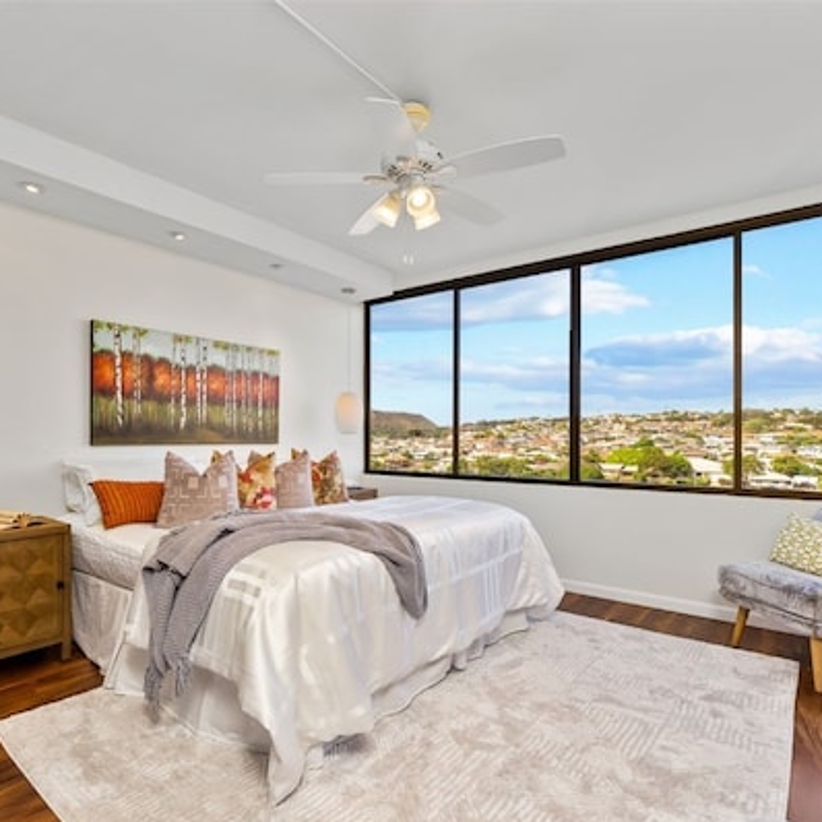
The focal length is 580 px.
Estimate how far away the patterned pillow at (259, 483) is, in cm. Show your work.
Edges: (256, 451), (255, 508)
Actual size: about 38.1 cm
Size in the image = sqrt((256 - 255)^2 + (508 - 451)^2) = 57 px
Depth = focal length * actual size / size in the image = 580 * 38.1 / 57 = 387.7 cm
